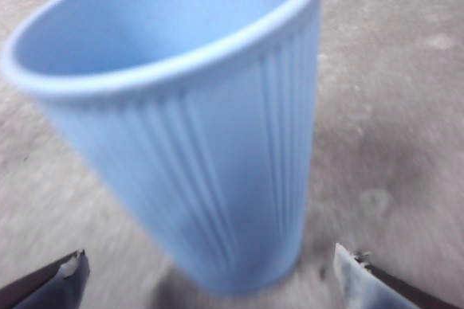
The straight-line distance between the gripper tips and the cup near column 194, row 152 is 6.6 cm.
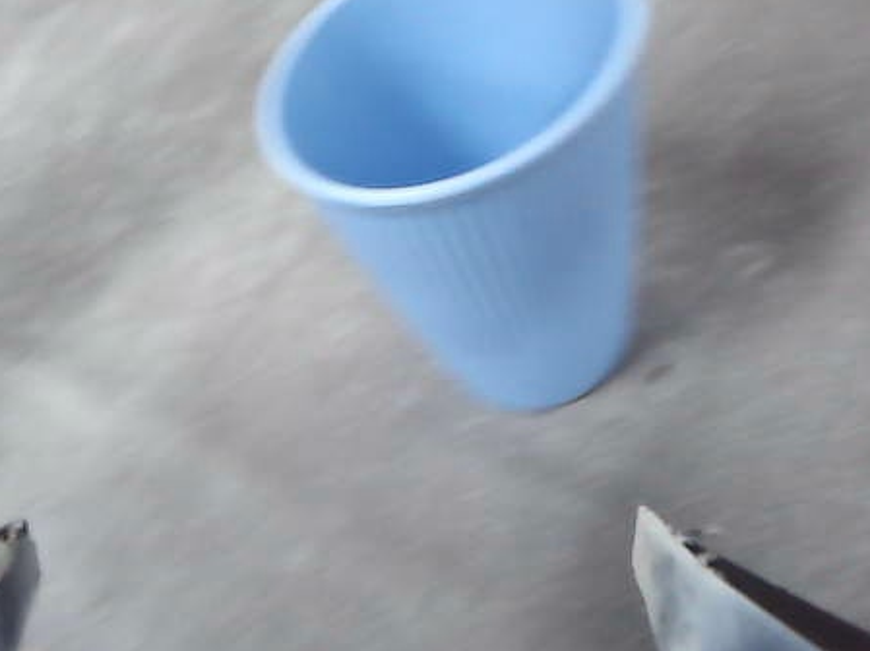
The straight-line distance between the gripper tips and the cup near column 485, row 169 is 7.7 cm.
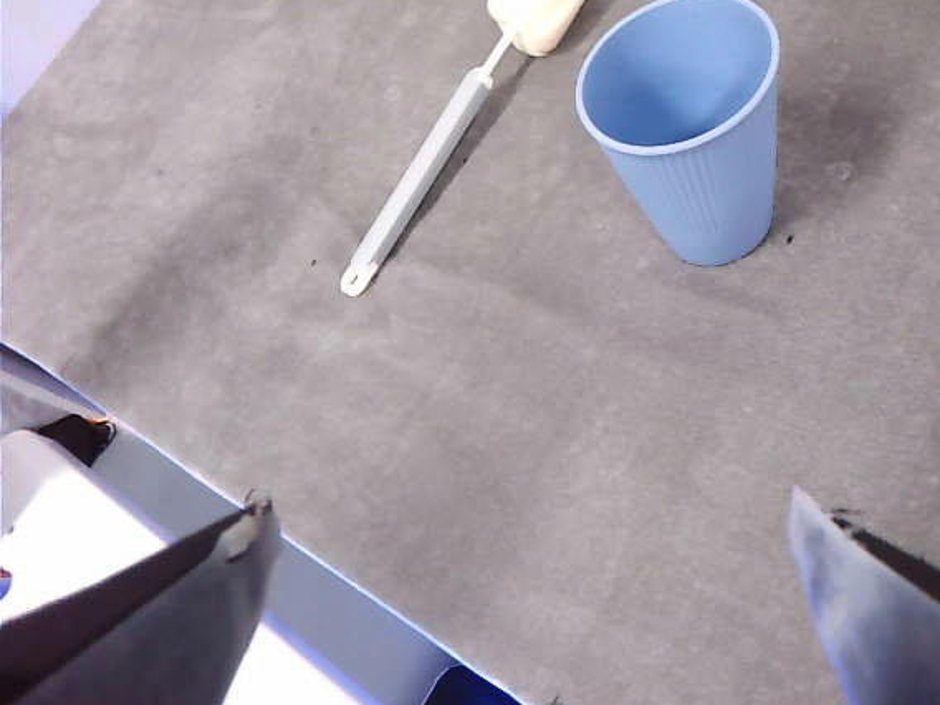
The straight-line distance between the gripper tips and the brush near column 439, row 148 is 38.7 cm.
